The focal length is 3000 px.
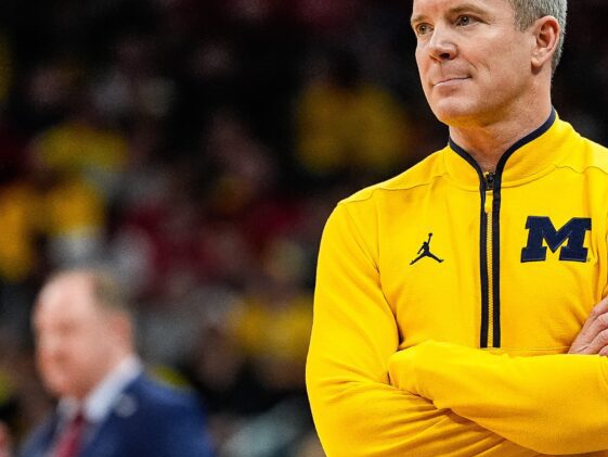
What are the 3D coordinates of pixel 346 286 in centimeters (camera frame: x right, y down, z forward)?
(9, 13, 666)

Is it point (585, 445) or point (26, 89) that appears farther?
point (26, 89)

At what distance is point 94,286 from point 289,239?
11.7 meters

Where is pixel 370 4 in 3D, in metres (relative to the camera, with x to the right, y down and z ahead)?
(0.60, -2.01, 26.97)

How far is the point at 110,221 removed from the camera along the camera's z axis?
22.6 m

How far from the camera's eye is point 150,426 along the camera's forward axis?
9.87 metres

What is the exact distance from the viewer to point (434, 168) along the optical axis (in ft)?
22.5

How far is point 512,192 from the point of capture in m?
6.53

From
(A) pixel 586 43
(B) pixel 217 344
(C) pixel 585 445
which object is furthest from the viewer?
(A) pixel 586 43

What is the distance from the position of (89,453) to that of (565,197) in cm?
377

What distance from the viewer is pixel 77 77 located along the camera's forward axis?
25.3 meters

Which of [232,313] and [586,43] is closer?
[232,313]

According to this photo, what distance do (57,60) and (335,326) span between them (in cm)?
1912

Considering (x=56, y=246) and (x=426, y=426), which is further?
(x=56, y=246)

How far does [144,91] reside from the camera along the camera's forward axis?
25.0 meters

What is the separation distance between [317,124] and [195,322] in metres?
4.05

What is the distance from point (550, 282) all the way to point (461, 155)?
52 centimetres

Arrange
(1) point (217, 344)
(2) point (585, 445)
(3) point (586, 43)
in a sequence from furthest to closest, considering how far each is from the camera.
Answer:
1. (3) point (586, 43)
2. (1) point (217, 344)
3. (2) point (585, 445)

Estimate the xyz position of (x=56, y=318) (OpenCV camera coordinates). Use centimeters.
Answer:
(-84, 31, 1026)

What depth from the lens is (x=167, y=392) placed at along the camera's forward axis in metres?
10.3

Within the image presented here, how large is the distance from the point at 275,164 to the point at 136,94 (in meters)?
1.50

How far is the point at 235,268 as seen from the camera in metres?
21.5

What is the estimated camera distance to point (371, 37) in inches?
1037
